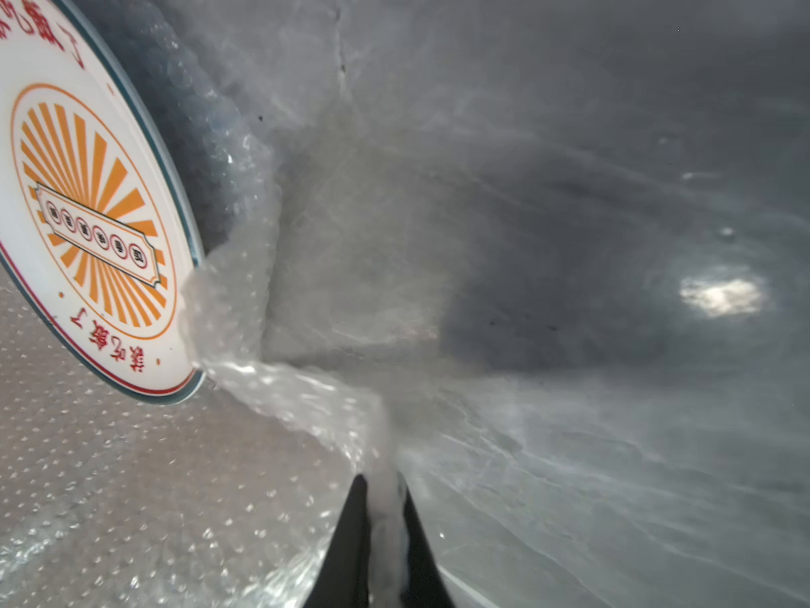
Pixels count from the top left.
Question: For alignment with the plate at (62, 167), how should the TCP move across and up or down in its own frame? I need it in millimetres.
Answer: left: 154 millimetres; up: 67 millimetres

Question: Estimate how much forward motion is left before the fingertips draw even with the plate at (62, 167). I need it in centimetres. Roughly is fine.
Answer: 11 centimetres

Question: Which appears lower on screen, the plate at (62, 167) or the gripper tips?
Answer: the gripper tips

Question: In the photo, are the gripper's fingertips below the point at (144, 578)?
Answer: no

